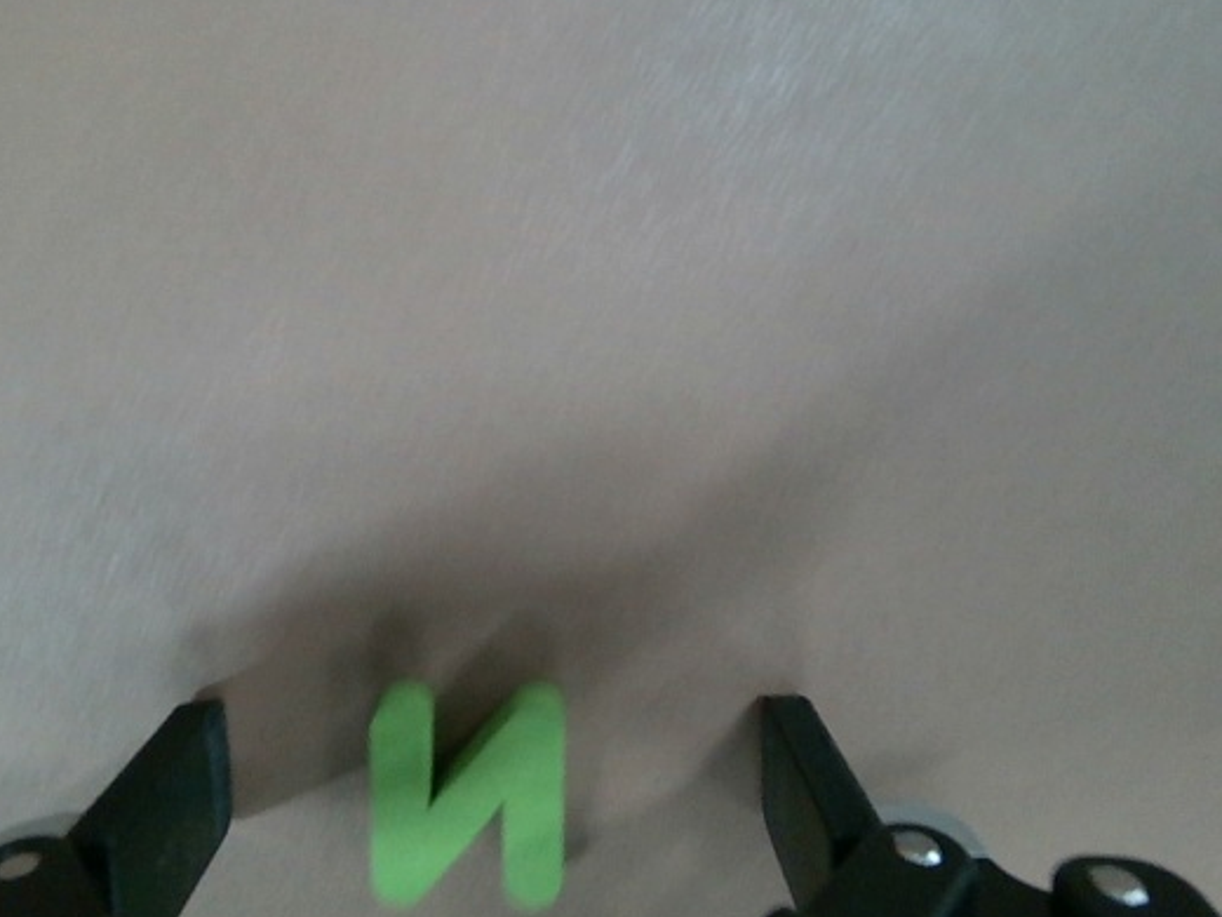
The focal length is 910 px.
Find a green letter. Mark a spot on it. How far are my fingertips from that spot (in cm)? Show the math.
Where the fingertips would meet: at (493, 718), depth: about 16.4 cm
Green letter: at (508, 772), depth: about 13.8 cm
Ahead = object depth - fingertip depth = 13.8 - 16.4 = -2.6 cm
Right of the fingertips: about 0.4 cm
Down from the fingertips: about -0.1 cm
Total distance = sqrt(ahead^2 + right^2 + down^2) = sqrt((-2.6)^2 + 0.4^2 + (-0.1)^2) = 2.6 cm
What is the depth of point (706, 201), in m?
0.137
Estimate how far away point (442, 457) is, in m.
0.141
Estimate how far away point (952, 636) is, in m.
0.142
